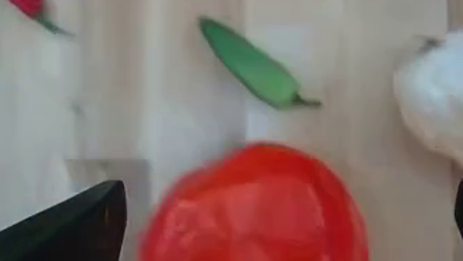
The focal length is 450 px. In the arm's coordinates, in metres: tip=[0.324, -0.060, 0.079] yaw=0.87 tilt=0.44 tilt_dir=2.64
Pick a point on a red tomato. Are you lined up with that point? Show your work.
Red tomato: pixel (255, 254)
Spot straight below the gripper: (292, 192)
Error right in the picture ≈ -0.012 m
Error up in the picture ≈ -0.019 m
Picture right, in the arm's axes = (cos(yaw), sin(yaw)) = (cos(0.87), sin(0.87)) = (0.645, 0.764)
Picture up, in the arm's axes = (-sin(yaw), cos(yaw)) = (-0.764, 0.645)
Move = error right · picture right + error up · picture up = -0.012 · (0.645, 0.764) + (-0.019) · (-0.764, 0.645) = (0.007, -0.021) m
Goal = tip + move = (0.324, -0.060) + (0.007, -0.021) = (0.331, -0.081) m
Distance to move = √(0.007² + (-0.021)²) = 0.022 m
Lined up (within 0.02 m)? 0.022 ≥ 0.02, so no
